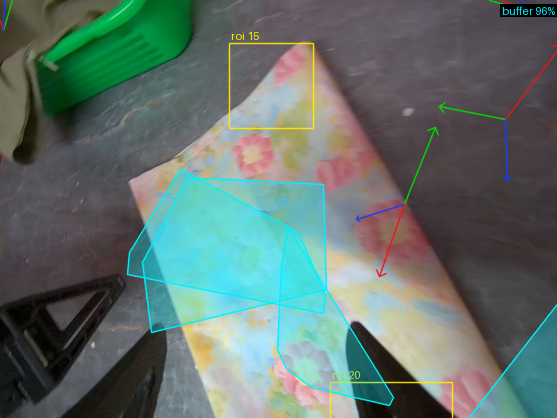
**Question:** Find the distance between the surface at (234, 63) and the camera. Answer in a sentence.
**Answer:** The z-distance from the camera to the surface at (234, 63) is 10.8 inches.

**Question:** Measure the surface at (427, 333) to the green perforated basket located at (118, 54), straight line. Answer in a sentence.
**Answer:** The direct distance between the surface at (427, 333) and the green perforated basket located at (118, 54) works out to 15.6 inches.

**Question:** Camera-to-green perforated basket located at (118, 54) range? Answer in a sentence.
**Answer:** The camera is separated from the green perforated basket located at (118, 54) by 10.2 inches.

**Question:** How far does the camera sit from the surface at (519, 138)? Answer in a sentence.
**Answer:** Seen from the camera, the surface at (519, 138) lies at a depth of 7.7 inches.

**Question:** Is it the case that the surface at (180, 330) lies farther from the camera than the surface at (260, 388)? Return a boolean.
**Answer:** True

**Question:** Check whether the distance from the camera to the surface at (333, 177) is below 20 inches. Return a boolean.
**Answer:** True

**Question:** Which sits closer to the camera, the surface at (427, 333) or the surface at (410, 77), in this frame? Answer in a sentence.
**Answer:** When the surface at (427, 333) and the surface at (410, 77) are compared by distance to the camera, the closer is the surface at (427, 333).

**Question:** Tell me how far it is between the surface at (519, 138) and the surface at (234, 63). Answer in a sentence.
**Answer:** The real-world distance between the surface at (519, 138) and the surface at (234, 63) is approximately 10.6 inches.

